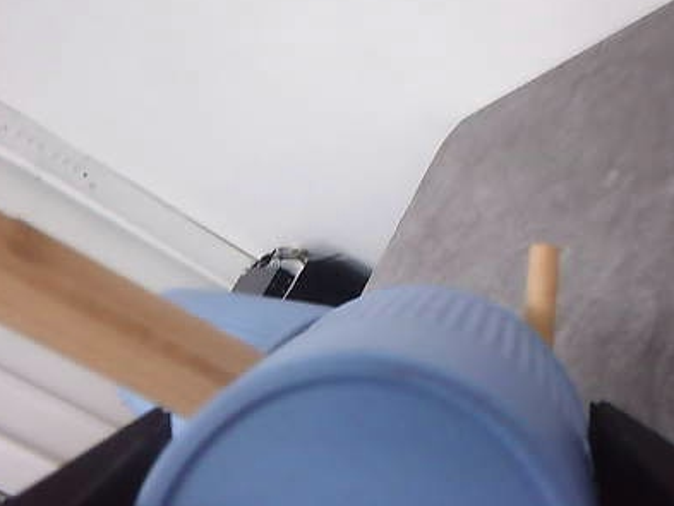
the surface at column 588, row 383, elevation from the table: 0.0 centimetres
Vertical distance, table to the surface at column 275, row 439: 25.3 centimetres
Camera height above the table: 28.3 centimetres
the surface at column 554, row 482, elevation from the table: 22.5 centimetres
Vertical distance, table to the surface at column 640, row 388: 0.0 centimetres
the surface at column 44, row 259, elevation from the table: 29.3 centimetres
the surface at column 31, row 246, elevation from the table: 29.8 centimetres
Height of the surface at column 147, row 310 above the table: 26.7 centimetres
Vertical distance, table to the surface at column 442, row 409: 24.0 centimetres
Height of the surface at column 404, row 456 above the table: 24.0 centimetres
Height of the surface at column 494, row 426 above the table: 23.4 centimetres
